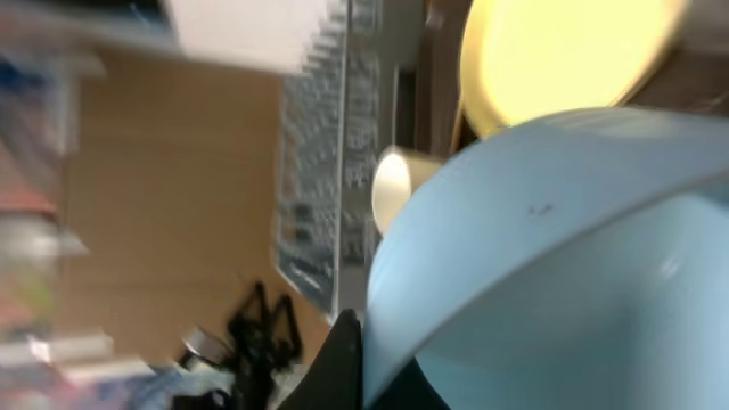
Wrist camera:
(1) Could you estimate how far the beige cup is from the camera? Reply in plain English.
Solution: Close to 334 millimeters.
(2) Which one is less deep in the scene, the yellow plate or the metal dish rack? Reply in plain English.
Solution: The yellow plate is closer.
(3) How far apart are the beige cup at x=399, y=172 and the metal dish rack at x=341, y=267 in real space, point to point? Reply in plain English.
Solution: Close to 146 millimeters.
